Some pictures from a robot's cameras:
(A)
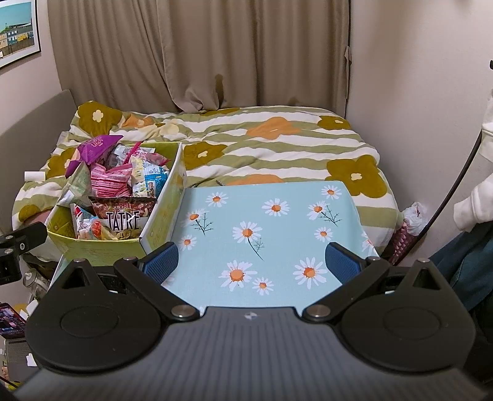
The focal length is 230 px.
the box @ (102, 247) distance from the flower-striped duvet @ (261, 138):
91.7 centimetres
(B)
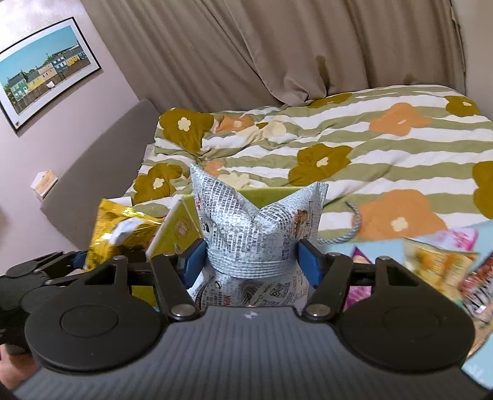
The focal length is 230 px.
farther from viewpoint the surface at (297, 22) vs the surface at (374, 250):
the surface at (297, 22)
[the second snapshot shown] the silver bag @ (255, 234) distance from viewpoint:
10.8 centimetres
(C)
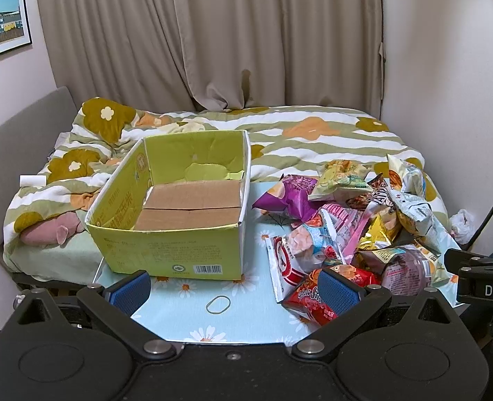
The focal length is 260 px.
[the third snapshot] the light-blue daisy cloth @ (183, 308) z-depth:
37.1 centimetres
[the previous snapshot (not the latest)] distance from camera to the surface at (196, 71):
131.2 centimetres
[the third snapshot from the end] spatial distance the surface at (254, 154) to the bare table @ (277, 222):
56.9 centimetres
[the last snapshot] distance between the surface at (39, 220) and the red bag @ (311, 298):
93.2 centimetres
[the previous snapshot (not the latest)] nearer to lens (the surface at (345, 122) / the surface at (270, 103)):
the surface at (345, 122)
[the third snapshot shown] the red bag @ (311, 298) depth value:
31.8 centimetres
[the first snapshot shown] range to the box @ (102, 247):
32.1 centimetres
